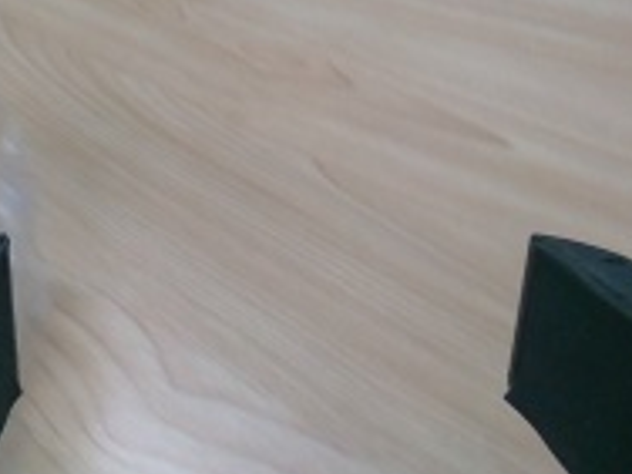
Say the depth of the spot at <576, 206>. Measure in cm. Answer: approx. 28.4 centimetres
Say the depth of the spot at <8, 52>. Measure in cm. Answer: approx. 35.7 centimetres
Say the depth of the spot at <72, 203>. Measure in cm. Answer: approx. 28.6 centimetres
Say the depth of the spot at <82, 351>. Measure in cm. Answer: approx. 24.1 centimetres
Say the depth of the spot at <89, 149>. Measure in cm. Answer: approx. 30.6 centimetres
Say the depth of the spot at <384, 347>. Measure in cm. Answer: approx. 24.3 centimetres
